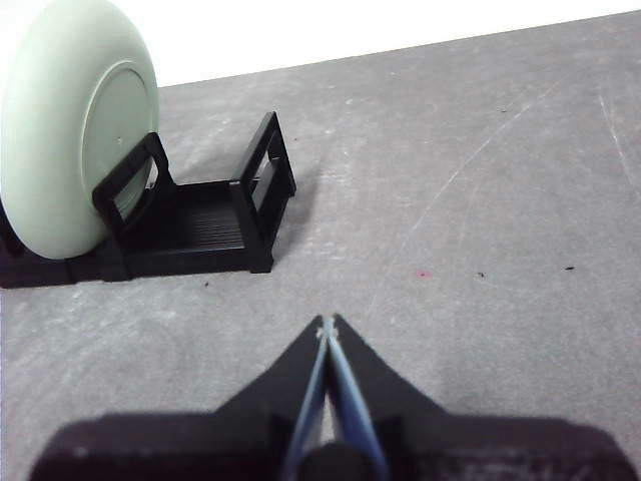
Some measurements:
### Compute the depth of the spot at pixel (509, 150) in camera coordinates.
Maybe 40.6 centimeters.

### Depth reading at the green plate at (75, 140)?
About 28.7 centimeters from the camera.

### I'd like the distance from the camera to the spot at pixel (219, 392).
Depth: 25.9 centimeters.

